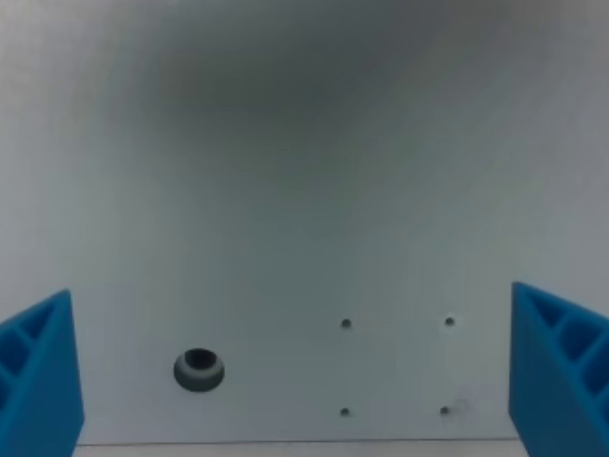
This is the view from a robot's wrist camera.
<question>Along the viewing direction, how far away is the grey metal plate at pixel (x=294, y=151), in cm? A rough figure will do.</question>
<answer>approx. 36 cm</answer>
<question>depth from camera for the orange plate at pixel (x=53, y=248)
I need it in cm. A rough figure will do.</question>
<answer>This image doesn't seem to have an orange plate in it.</answer>
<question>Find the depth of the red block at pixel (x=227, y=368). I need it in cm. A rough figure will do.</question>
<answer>This image doesn't seem to have a red block in it.</answer>
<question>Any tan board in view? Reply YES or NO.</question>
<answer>NO</answer>
